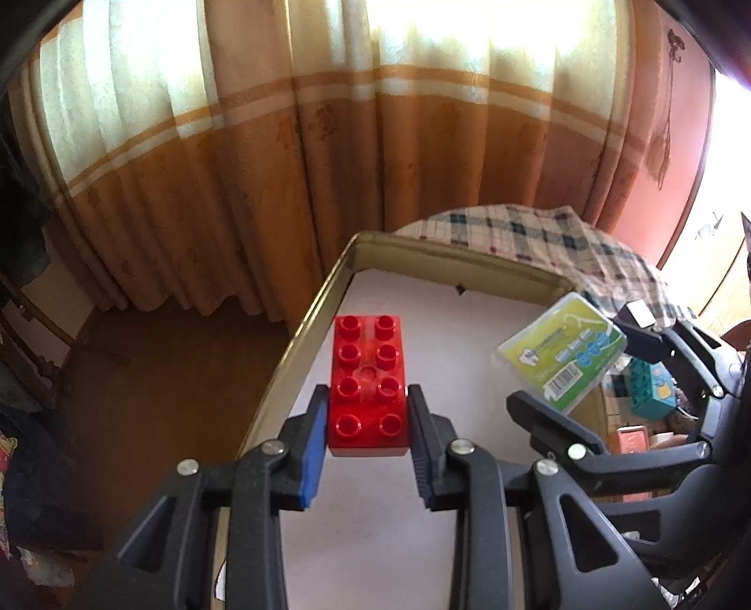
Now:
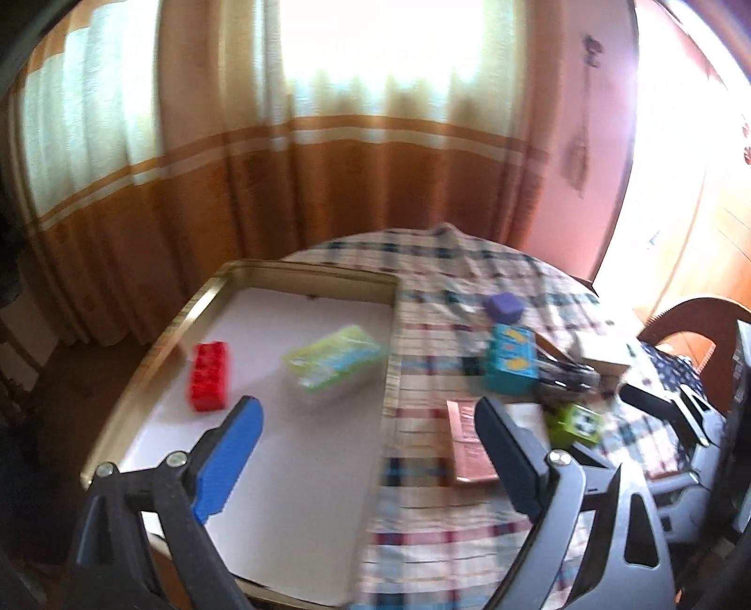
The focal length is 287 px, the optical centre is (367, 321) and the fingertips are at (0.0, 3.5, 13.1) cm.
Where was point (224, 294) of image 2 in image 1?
[344, 276]
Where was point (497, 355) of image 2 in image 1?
[651, 381]
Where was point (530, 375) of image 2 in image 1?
[671, 403]
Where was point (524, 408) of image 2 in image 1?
[665, 438]
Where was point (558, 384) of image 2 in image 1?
[683, 413]
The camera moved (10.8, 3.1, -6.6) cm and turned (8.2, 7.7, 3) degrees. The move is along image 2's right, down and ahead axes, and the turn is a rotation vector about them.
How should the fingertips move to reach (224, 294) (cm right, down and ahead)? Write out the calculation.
Same point in image 1: (344, 276)
Lens distortion: too large to triangulate
Estimated depth ≈ 29.4 cm
Right of the camera ≈ -16.1 cm
Down from the camera ≈ -3.0 cm
Offset = (right, down, depth) − fingertips = (-16.1, -3.0, 29.4) − (0.0, 3.5, 13.1) = (-16.1, -6.5, 16.3) cm
If I closed now, would that point be between the fingertips? no
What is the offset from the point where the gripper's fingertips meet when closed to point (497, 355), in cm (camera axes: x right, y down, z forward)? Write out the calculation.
Same point in image 1: (651, 381)
Lens distortion: too large to triangulate
Estimated depth ≈ 23.8 cm
Right of the camera ≈ 11.8 cm
Down from the camera ≈ 3.1 cm
Offset = (right, down, depth) − fingertips = (11.8, 3.1, 23.8) − (0.0, 3.5, 13.1) = (11.8, -0.4, 10.7) cm
If I closed now, would that point be between the fingertips? no
